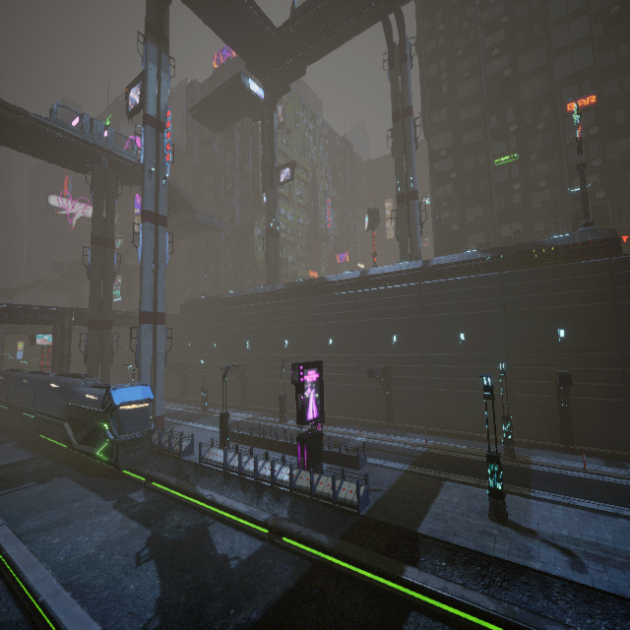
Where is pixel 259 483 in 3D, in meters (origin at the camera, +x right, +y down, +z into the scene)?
(-2.86, 8.69, 16.22)

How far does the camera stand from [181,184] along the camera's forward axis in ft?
239

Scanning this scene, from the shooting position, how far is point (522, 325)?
74.0 ft

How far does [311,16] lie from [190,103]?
42993mm

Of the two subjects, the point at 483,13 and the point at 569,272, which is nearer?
the point at 569,272

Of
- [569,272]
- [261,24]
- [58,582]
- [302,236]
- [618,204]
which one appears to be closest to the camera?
[58,582]

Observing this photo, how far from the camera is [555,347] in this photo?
21.4 meters

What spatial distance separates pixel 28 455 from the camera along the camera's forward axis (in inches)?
980

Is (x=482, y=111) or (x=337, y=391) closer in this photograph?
(x=337, y=391)

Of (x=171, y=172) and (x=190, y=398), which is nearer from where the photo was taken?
(x=190, y=398)

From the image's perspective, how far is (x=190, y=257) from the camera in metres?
62.3

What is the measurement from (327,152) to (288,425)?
71.6 meters

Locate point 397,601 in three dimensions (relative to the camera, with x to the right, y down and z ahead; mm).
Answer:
(2585, 9024, 9906)

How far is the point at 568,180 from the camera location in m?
29.2

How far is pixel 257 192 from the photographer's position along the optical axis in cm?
5478

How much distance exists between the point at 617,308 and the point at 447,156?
78.5 feet

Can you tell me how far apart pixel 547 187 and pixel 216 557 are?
3977 centimetres

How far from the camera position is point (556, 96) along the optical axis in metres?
30.1

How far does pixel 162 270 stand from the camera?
2869cm

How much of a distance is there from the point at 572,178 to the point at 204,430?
40013 mm

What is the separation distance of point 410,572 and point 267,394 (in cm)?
2721

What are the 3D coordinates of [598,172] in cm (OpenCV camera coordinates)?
(2523, -1268, 2808)

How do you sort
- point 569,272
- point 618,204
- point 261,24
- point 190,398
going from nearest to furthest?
point 569,272 → point 618,204 → point 261,24 → point 190,398
